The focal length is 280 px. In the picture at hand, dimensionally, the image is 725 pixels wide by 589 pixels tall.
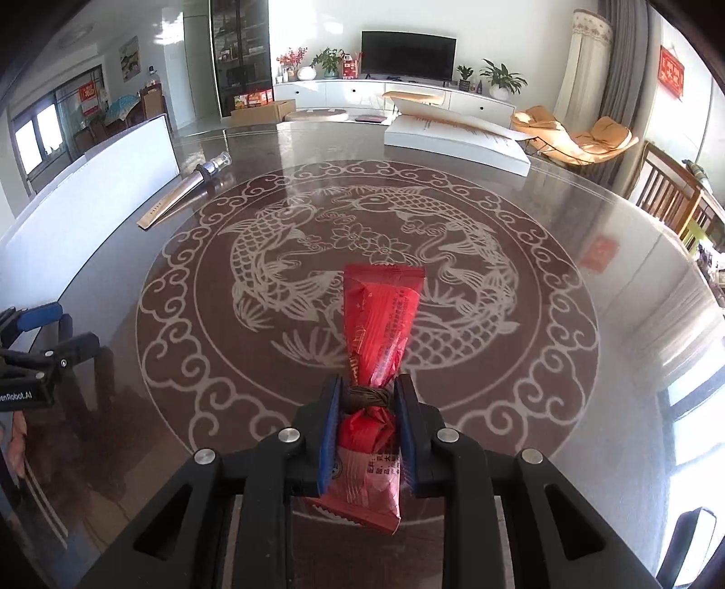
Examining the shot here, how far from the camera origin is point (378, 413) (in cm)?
9.6

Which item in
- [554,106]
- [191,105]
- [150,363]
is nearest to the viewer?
[150,363]

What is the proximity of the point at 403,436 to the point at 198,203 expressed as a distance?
29.8 cm

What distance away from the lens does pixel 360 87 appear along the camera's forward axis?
6.729ft

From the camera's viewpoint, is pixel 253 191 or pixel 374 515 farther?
pixel 253 191

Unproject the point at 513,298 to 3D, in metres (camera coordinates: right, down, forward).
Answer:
(0.099, -0.008, 0.171)

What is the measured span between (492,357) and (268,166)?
1.035 ft

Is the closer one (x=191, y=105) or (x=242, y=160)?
(x=242, y=160)

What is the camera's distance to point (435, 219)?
8.79 inches

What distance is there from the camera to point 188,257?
191 millimetres

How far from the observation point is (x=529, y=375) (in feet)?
0.447

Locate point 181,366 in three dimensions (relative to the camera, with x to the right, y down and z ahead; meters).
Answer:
(-0.108, 0.032, 0.134)

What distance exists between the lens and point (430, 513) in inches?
3.74

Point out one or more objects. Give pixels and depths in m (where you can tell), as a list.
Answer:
- glossy dark patterned table [635, 281]
- red packet [379, 326]: 0.112 m

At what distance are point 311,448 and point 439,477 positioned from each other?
3.5 centimetres

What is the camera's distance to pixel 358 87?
2055 millimetres

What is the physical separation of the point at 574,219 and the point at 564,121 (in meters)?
2.576

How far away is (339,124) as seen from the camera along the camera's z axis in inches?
16.27
